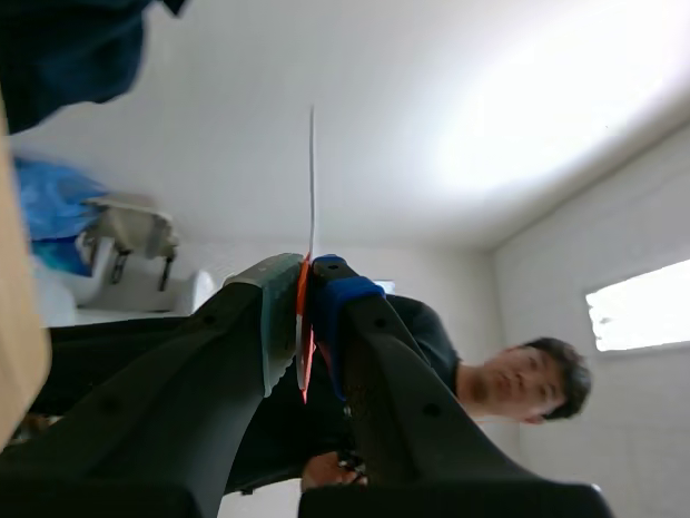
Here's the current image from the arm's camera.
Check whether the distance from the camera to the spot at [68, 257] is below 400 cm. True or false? true
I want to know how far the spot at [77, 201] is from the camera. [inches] 68.5 in
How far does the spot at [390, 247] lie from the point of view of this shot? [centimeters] 257.7 cm
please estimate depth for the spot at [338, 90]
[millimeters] 1344 mm
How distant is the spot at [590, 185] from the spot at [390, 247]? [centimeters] 110.0 cm
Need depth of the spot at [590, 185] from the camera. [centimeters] 187.2 cm
